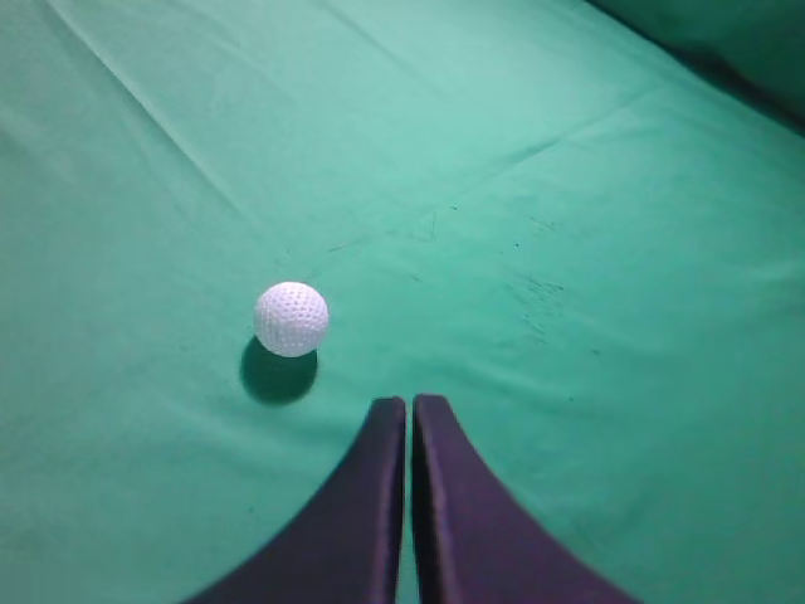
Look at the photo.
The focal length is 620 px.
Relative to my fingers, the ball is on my left.
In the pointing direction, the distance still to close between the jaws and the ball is 18.4 cm.
